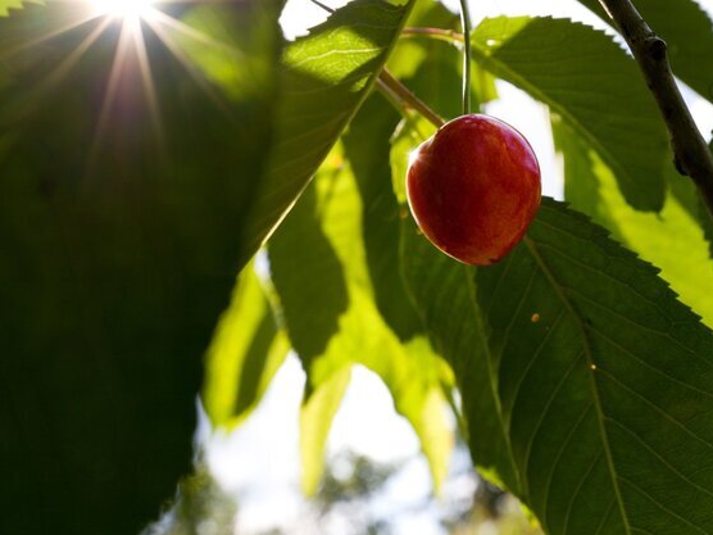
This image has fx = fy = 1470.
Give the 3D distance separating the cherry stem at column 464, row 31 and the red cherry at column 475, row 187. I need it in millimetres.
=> 30
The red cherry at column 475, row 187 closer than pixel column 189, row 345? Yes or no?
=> No
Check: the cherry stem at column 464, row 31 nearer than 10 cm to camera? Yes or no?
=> No
